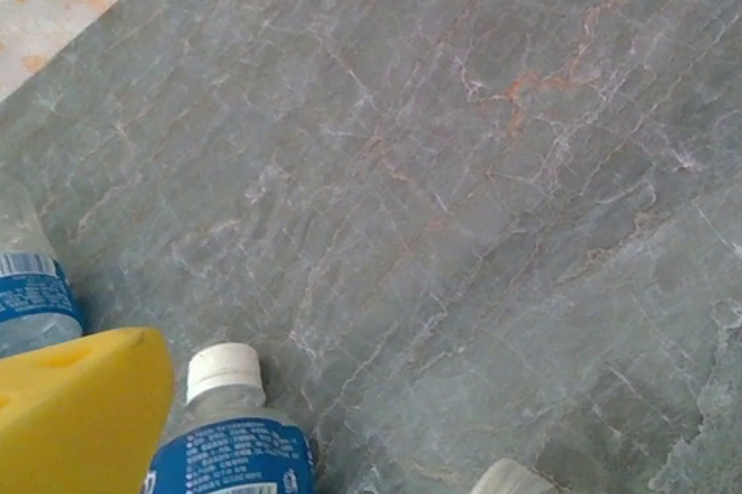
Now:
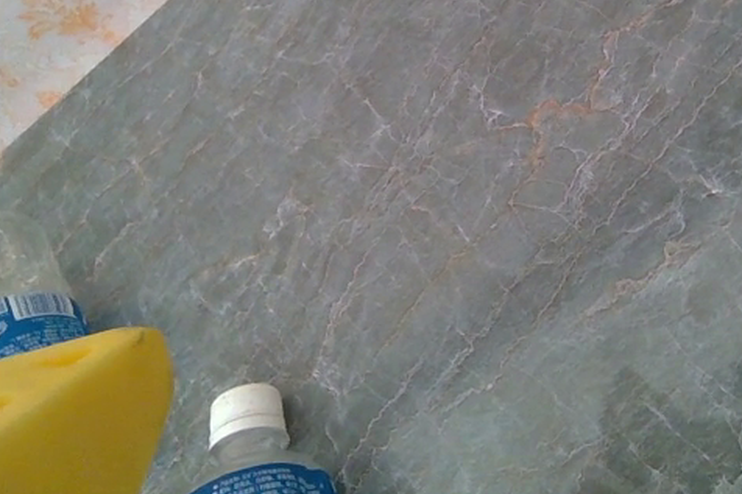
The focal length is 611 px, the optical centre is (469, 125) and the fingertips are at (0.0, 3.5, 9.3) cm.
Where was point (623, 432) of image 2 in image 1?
[588, 394]
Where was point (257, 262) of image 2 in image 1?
[239, 227]
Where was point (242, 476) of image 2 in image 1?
[216, 428]
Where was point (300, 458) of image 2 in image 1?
[275, 415]
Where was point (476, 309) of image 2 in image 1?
[450, 275]
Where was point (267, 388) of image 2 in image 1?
[245, 348]
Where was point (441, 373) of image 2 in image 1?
[415, 336]
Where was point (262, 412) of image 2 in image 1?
[240, 370]
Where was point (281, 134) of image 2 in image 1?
[265, 102]
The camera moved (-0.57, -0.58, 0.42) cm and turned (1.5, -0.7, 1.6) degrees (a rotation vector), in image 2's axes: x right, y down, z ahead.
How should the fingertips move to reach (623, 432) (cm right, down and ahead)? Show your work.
In image 1: (588, 394)
Lens distortion: small
Corrected for the turn = (588, 394) rotated by (-1.5, 0.7, -1.6) degrees = (605, 410)
Disparity in y = 410 − 432 = -22 px
Pixels from centre = 410 − 125 = 285 px
Depth = (focal length × move down − pixels from centre × move ahead) ÷ disparity = (611 × (-0.58) − 285 × 0.42) ÷ (-22) = (-354.38 − 119.7) ÷ (-22) = -474.08 ÷ (-22) = 21.5 cm
Right of the camera = (x − centre x) × depth ÷ focal length = (623 − 469) × 21.5 ÷ 611 = 5.4 cm
Down from the camera = (y − centre y) × depth ÷ focal length = (432 − 125) × 21.5 ÷ 611 = 10.8 cm
Offset = (right, down, depth) − fingertips = (5.4, 10.8, 21.5) − (0.0, 3.5, 9.3) = (5.4, 7.3, 12.2) cm
Between the fingers? no
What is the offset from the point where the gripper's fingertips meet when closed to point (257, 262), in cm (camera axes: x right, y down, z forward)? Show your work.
In image 1: (239, 227)
Lens distortion: small
Corrected for the turn = (239, 227) rotated by (-1.5, 0.7, -1.6) degrees = (250, 249)
Disparity in y = 249 − 262 = -13 px
Pixels from centre = 249 − 125 = 124 px
Depth = (focal length × move down − pixels from centre × move ahead) ÷ disparity = (611 × (-0.58) − 124 × 0.42) ÷ (-13) = (-354.38 − 52.08) ÷ (-13) = -406.46 ÷ (-13) = 31.3 cm
Right of the camera = (x − centre x) × depth ÷ focal length = (257 − 469) × 31.3 ÷ 611 = -10.9 cm
Down from the camera = (y − centre y) × depth ÷ focal length = (262 − 125) × 31.3 ÷ 611 = 7.0 cm
Offset = (right, down, depth) − fingertips = (-10.9, 7.0, 31.3) − (0.0, 3.5, 9.3) = (-10.9, 3.5, 22.0) cm
Between the fingers? no
